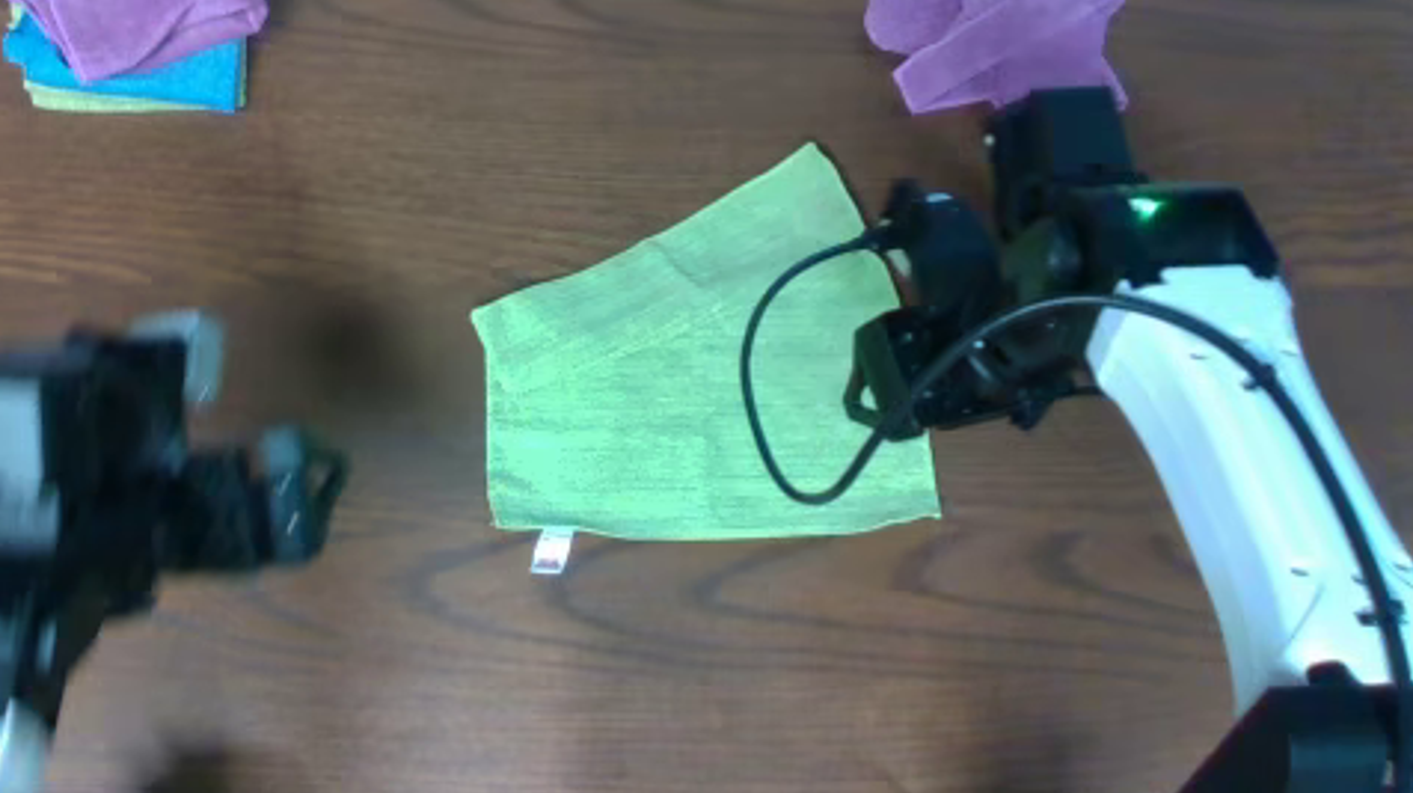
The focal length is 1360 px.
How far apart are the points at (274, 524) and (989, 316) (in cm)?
36.9
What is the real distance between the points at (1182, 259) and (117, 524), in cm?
46.1
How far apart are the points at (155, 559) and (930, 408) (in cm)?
39.5
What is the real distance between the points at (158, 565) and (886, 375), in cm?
38.6
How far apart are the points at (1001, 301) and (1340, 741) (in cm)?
29.2
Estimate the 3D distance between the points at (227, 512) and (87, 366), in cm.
11.6
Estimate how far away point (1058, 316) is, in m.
0.583
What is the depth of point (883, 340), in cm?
71.6
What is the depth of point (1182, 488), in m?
0.506
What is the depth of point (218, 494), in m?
0.647
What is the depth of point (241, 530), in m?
0.645
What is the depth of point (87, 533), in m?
0.590
